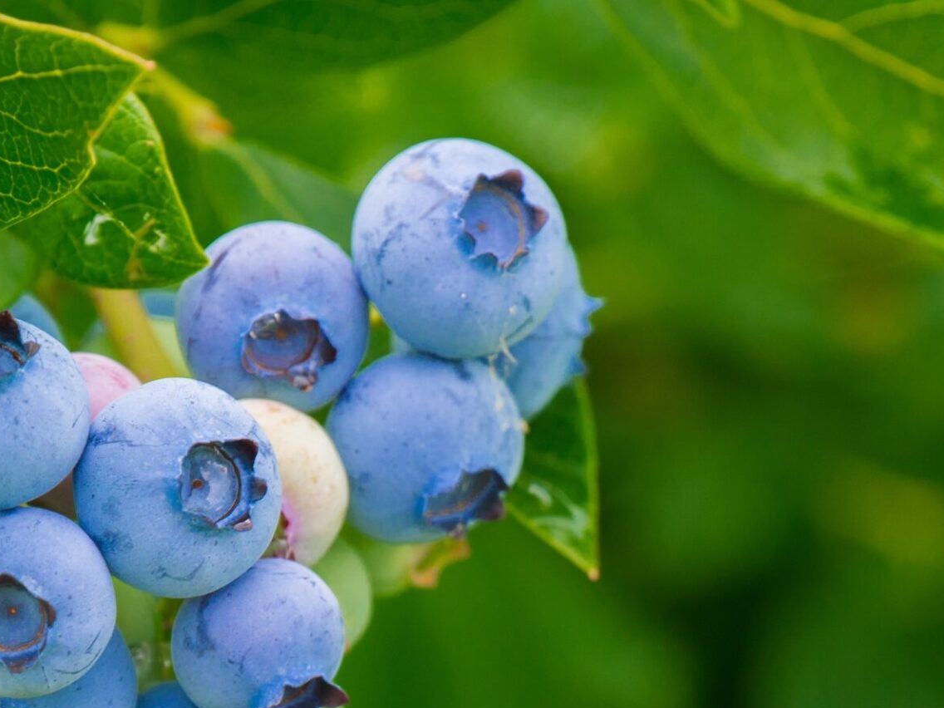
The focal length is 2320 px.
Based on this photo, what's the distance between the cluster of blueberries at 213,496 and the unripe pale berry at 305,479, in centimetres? approx 1.3 cm
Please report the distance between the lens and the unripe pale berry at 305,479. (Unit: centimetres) Roughly 16.6 cm from the viewpoint.
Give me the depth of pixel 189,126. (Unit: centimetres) I'd say 20.7 cm.
